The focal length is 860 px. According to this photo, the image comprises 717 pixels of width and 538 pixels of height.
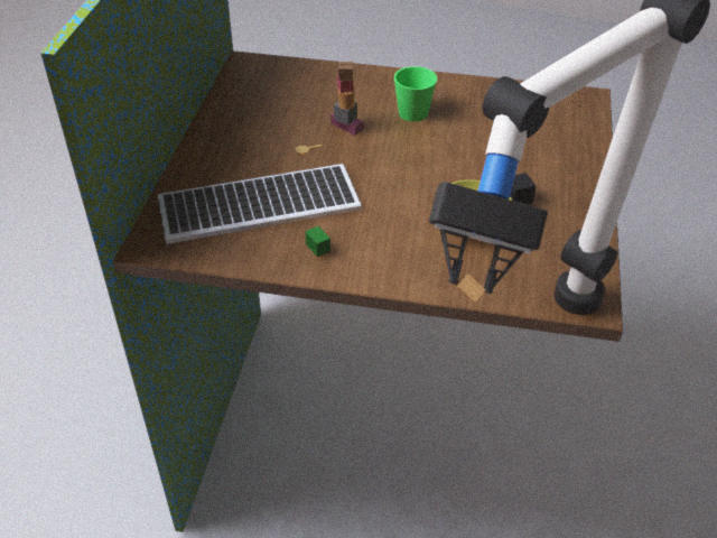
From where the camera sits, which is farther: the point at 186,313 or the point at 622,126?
the point at 186,313

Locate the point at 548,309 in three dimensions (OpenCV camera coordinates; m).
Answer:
(0.312, 0.067, 1.409)

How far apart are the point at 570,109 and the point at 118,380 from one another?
4.782ft

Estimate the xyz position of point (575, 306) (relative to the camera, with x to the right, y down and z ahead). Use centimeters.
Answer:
(35.0, 6.1, 138.6)

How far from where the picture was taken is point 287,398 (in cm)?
241.1

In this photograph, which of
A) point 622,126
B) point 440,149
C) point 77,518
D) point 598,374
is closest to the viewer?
point 622,126

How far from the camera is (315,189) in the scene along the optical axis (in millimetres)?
1602

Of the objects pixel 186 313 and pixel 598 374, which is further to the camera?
pixel 598 374

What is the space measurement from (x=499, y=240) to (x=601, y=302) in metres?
0.367

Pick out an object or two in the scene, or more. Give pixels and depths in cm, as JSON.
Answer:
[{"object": "keyboard", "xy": [257, 203], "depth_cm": 157.3}, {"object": "block", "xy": [469, 287], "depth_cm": 111.1}, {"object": "cube", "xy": [345, 114], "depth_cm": 173.2}]

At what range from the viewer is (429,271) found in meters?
1.472

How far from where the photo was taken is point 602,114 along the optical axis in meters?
1.817

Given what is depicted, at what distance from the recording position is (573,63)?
3.619 ft

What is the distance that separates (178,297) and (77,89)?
26.15 inches

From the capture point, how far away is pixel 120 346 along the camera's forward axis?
2543 millimetres

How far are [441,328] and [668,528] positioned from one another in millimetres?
839

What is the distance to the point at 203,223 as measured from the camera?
60.31 inches

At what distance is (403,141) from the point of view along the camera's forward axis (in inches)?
68.61
